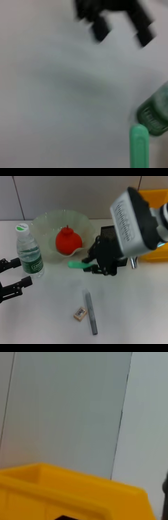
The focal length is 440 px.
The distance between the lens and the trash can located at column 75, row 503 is 55.8 centimetres.
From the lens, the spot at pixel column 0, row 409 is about 62.4 centimetres away.
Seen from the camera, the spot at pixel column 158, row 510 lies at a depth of 97.2 centimetres.
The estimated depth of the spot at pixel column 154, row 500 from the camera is 97.6 centimetres.
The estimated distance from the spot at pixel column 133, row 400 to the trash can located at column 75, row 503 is 47.1 centimetres.
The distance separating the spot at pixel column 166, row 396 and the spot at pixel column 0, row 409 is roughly 44.7 centimetres.
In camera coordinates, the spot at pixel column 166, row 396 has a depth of 95.3 centimetres.
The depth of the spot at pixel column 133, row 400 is 98.3 centimetres.
